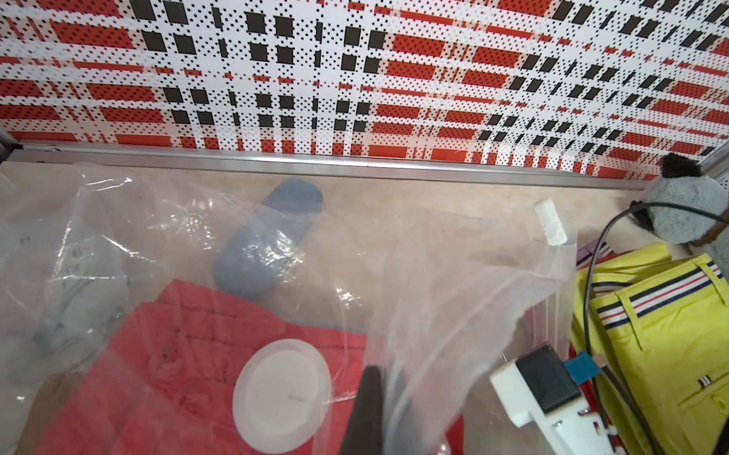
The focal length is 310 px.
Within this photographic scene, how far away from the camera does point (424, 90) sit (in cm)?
43.8

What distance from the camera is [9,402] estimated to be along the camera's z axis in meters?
0.274

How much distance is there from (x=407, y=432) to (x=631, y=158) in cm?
75.7

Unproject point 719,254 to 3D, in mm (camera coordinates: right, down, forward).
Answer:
(542, 38, 453)

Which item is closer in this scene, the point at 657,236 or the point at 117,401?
the point at 117,401

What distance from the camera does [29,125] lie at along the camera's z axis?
0.410m

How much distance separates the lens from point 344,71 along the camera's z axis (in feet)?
1.319

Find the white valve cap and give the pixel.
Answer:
(281, 394)

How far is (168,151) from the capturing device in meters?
0.456

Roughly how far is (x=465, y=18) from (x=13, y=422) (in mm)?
557

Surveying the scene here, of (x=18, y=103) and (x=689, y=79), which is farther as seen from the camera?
(x=689, y=79)

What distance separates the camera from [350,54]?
15.08 inches

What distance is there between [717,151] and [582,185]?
30.3cm

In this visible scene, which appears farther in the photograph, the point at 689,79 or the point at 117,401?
the point at 689,79

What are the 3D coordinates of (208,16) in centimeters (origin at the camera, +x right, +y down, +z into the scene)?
(-16.8, -21.4, 33.0)

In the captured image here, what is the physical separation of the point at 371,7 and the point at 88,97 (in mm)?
361

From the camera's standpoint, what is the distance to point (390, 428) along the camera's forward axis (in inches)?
2.87

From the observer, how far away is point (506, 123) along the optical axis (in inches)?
19.93
